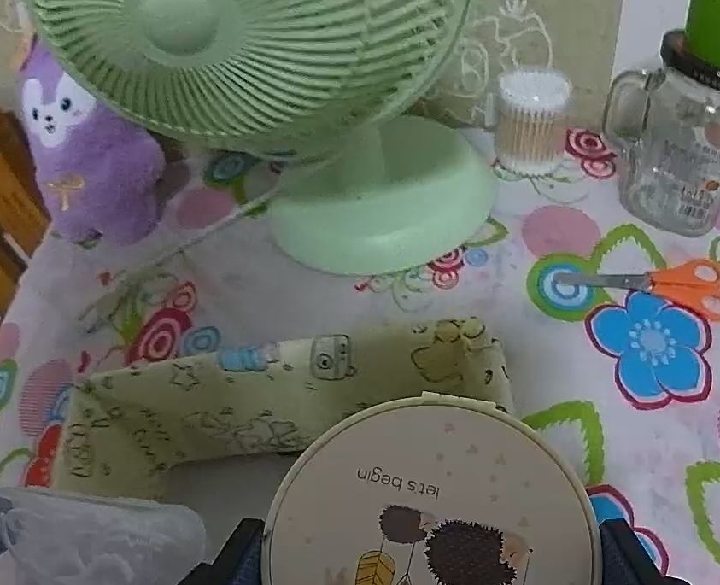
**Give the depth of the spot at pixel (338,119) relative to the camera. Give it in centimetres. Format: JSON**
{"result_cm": 25}

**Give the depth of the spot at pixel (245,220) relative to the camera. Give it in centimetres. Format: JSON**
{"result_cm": 42}

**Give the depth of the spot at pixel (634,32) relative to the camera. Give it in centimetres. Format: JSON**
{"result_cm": 36}

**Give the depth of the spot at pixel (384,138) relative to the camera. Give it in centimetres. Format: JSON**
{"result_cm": 41}

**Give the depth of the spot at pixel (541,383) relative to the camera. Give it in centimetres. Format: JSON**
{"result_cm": 29}

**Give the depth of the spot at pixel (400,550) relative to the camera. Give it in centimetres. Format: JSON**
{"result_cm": 10}

